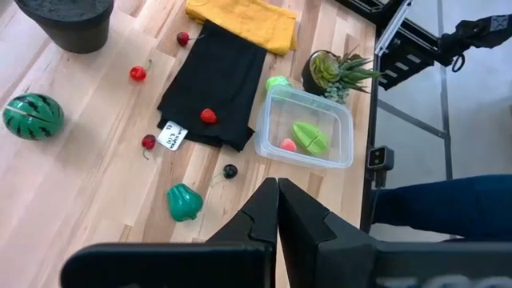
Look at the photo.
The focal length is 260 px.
Query: Were the wrist camera rolled upside down about its lens axis, would the red berry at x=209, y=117 show up to the right or left of the striped green ball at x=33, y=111?
Result: left
Query: In a mirrored, selfie-style preview of this shot, which way from the striped green ball is the red berry: right or left?
Result: left
Query: If I add a logo on one half, which half keeps it off the white tag at x=173, y=133, right or left?
Result: right
Query: Someone facing the camera is told to glance toward the white tag at x=173, y=133. With 12 o'clock straight ahead, should they glance nearer 3 o'clock or 9 o'clock?
Result: 3 o'clock
